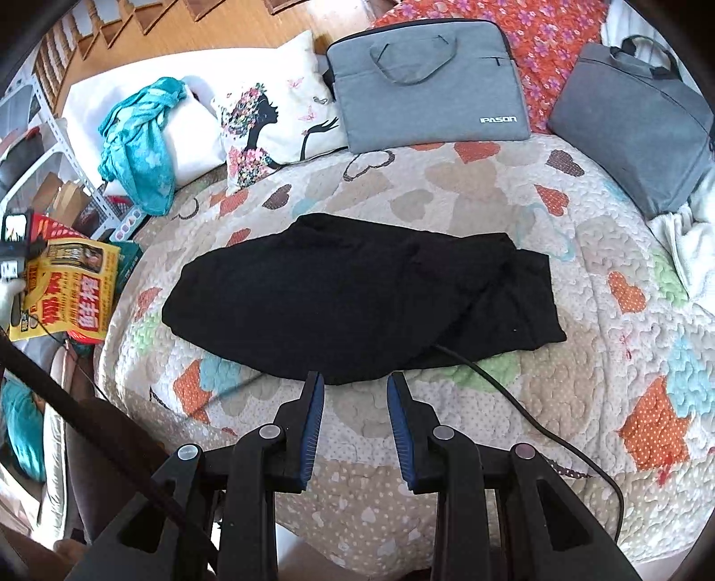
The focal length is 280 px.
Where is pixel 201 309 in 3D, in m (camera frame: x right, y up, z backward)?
(-0.221, -0.003, -0.357)

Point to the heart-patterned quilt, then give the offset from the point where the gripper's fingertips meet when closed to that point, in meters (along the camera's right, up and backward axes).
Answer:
(559, 380), offset (0.164, -0.022, -0.040)

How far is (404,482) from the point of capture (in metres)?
0.168

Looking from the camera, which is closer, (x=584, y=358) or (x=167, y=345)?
(x=584, y=358)

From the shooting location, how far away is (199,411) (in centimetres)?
29.4

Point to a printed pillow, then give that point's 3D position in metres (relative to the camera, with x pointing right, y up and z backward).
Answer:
(277, 130), at (-0.174, 0.407, -0.519)

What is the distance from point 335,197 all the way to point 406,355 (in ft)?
1.087

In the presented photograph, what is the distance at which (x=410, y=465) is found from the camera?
0.069m

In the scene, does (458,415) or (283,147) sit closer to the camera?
(458,415)

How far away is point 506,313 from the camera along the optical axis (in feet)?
0.677

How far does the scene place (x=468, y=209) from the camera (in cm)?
32.1

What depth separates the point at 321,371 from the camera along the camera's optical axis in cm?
24.4

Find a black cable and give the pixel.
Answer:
[536,425]

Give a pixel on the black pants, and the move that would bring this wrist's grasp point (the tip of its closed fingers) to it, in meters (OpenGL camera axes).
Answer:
[358, 295], offset (0.004, 0.049, -0.152)

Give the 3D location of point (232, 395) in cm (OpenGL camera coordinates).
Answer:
(-13.9, -10.1, -28.3)

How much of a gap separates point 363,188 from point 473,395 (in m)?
0.363

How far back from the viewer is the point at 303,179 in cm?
54.2

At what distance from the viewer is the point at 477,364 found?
7.90 inches

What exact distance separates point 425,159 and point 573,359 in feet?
1.308

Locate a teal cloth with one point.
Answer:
(139, 148)

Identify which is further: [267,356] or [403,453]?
[267,356]

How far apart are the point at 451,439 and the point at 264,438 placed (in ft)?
0.182
